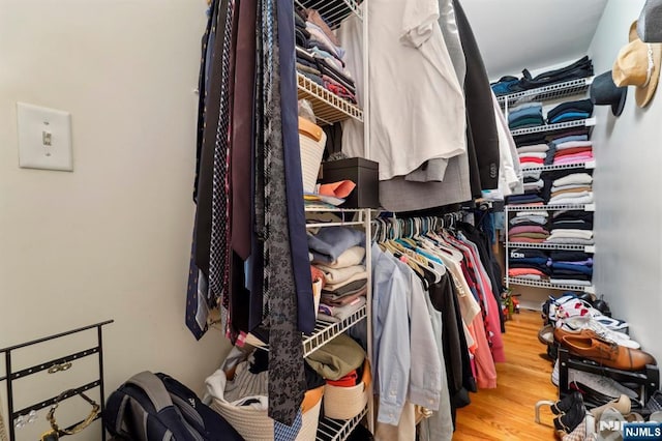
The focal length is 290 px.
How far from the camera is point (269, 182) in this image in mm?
590

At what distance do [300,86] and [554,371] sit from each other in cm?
194

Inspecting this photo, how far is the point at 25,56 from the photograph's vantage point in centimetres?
59

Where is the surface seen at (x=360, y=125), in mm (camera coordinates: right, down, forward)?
(110, -353, 1075)

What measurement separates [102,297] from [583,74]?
3369 mm

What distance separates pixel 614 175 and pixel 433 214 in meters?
1.29

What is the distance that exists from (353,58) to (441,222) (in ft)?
3.46

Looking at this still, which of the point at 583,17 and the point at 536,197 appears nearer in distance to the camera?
the point at 583,17

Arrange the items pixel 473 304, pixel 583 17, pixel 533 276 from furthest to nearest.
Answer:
pixel 533 276 → pixel 583 17 → pixel 473 304

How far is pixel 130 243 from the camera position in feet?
2.45

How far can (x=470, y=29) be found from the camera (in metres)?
1.09

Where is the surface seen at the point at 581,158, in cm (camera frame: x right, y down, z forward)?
(203, -50, 234)

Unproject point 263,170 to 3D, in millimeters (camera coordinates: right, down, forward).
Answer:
(-144, -106, 611)

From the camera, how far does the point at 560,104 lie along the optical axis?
2.57 m

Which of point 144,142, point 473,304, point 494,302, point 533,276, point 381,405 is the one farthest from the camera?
point 533,276

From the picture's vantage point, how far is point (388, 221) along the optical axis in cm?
124

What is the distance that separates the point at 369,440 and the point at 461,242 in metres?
1.08

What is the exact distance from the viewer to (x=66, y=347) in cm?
65

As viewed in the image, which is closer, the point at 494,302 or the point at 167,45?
the point at 167,45

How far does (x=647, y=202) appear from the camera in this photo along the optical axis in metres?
1.35

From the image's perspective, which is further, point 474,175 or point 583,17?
point 583,17

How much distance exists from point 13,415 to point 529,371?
86.5 inches

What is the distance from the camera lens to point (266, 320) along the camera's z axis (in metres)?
0.63
